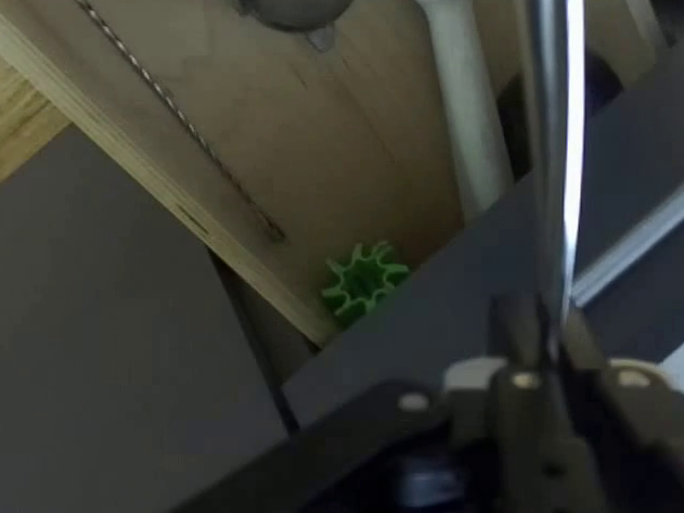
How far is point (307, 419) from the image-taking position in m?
0.398

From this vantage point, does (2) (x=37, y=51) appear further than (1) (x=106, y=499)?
No

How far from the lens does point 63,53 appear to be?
0.388 meters

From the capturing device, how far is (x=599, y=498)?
91 mm

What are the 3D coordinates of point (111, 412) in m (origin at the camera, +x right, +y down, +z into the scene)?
(-0.141, 0.096, 0.495)

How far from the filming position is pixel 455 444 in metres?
0.121

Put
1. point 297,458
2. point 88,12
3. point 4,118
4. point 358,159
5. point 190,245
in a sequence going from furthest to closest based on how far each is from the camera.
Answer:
point 4,118 > point 190,245 > point 358,159 > point 88,12 > point 297,458

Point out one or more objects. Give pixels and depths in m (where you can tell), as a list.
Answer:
- round silver-metal strainer (562, 102)
- open wooden drawer (323, 148): 0.483 m

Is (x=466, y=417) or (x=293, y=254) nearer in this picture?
(x=466, y=417)

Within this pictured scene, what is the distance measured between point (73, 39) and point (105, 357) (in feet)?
0.728

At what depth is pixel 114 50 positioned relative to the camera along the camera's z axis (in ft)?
1.395

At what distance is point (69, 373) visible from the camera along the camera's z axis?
0.558 m

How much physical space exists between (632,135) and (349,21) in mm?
170

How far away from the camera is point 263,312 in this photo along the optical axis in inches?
18.96

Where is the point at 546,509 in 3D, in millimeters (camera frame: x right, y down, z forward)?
(23, 28, 89)

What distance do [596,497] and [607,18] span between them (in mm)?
399

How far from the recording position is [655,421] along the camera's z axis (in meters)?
0.113

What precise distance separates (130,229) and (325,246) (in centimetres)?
21.1
